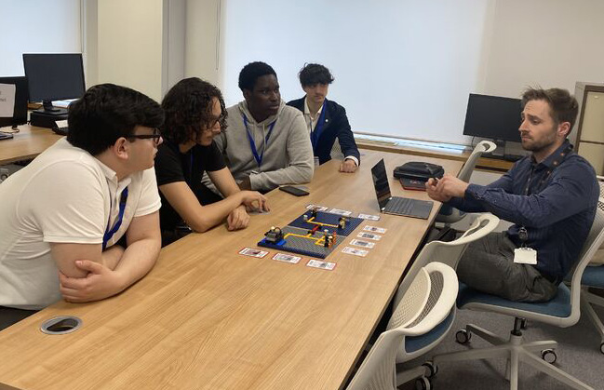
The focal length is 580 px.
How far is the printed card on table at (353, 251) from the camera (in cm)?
218.0
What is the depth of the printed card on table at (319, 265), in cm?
201.8
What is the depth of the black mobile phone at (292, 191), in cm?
298.2
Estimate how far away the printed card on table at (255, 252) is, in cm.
209.0
